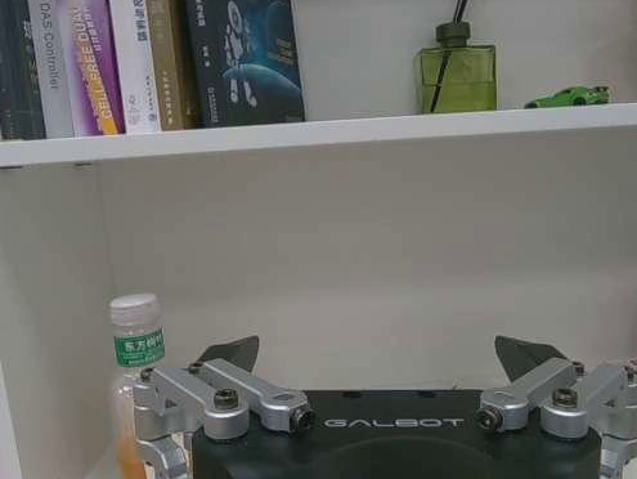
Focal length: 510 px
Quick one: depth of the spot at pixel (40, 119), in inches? 18.6 in.
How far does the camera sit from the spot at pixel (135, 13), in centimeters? Roughly 43.4 cm.
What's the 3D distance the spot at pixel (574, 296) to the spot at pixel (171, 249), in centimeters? 54.1 cm
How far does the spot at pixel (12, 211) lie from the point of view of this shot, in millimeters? 457 mm.
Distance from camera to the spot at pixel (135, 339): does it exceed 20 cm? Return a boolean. True
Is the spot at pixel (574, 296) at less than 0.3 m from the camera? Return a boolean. False
